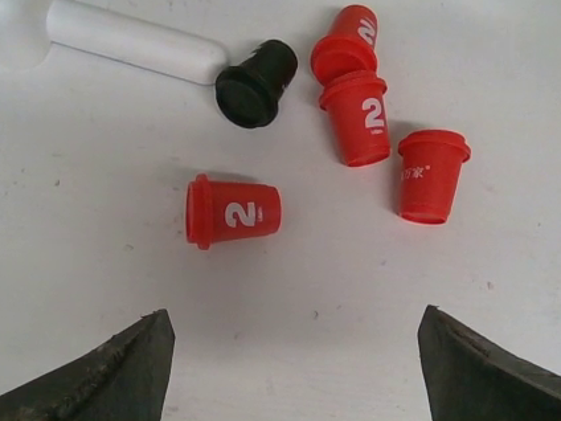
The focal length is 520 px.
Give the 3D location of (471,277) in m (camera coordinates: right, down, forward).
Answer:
(0.100, 0.035, 0.273)

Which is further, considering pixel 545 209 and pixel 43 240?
pixel 545 209

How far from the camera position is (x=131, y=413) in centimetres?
10.5

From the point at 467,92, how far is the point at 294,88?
4.05 inches

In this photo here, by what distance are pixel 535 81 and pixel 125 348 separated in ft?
0.989

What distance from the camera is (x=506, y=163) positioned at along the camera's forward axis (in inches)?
11.79

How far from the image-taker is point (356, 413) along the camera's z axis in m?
0.242

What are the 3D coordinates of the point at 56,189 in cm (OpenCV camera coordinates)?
(-11.7, -1.1, 26.7)

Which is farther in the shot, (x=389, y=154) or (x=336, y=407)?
(x=389, y=154)

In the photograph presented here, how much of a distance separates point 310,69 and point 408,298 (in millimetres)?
142

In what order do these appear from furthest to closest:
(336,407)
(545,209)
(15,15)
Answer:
(545,209) → (15,15) → (336,407)

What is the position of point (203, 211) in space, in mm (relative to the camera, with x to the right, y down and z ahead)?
(-36, 0, 238)

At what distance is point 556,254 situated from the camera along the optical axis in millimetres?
283

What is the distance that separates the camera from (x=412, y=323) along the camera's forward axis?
261mm

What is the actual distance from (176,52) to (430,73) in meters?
0.148

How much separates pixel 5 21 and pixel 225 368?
0.674ft

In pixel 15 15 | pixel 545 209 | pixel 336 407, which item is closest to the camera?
pixel 336 407

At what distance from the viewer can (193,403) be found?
23.7cm

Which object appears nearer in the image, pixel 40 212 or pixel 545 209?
pixel 40 212

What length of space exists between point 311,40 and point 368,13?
37 millimetres

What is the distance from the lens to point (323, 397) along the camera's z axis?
24.4 centimetres

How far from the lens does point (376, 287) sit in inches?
10.47

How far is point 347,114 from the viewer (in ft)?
0.889
